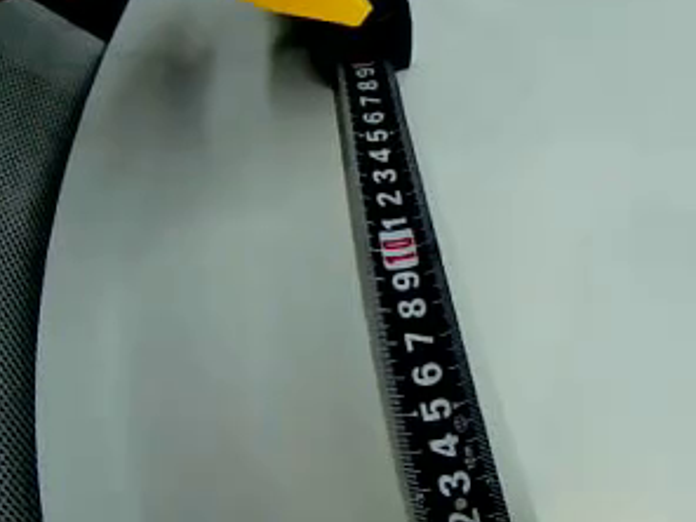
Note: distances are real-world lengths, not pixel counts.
[INFO] Distance (the spot at pixel (x=109, y=121), the spot at pixel (x=605, y=464)): 292 millimetres
[INFO] Euclidean distance the spot at pixel (x=309, y=438) to the spot at pixel (x=163, y=203): 124 millimetres
[INFO] depth at the spot at pixel (x=109, y=121): 260 millimetres
[INFO] distance to the spot at pixel (x=151, y=492) minus distance to the spot at pixel (x=605, y=464): 37 millimetres
